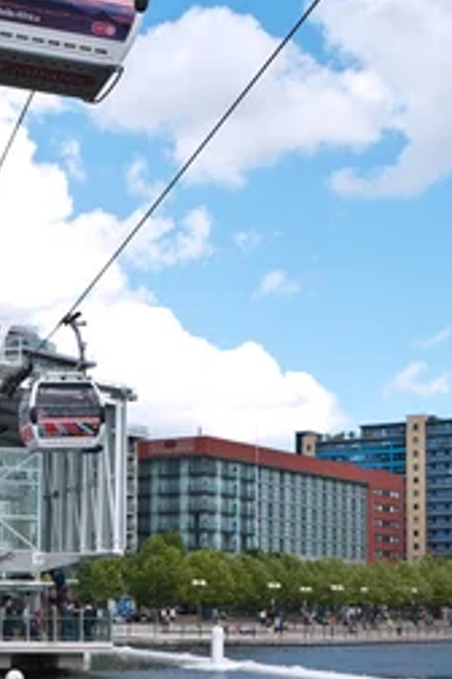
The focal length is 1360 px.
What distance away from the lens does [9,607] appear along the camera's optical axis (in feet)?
181

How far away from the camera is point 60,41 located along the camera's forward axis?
688 inches

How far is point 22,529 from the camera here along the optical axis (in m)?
56.0

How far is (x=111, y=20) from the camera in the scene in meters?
17.6

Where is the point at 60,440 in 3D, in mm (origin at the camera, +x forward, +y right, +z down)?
(42103, -5157, 3141)

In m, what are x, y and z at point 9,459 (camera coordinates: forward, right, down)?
(55.43, -8.92, 4.92)

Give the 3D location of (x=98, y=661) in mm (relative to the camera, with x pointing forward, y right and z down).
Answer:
(72343, -6914, 17454)

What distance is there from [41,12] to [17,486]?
40.3 m

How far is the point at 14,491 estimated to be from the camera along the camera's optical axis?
55.8m

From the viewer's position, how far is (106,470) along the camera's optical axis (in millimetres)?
55887

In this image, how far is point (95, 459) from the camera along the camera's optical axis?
2332 inches

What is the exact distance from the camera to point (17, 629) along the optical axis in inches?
2034

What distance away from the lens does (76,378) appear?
42.6 m
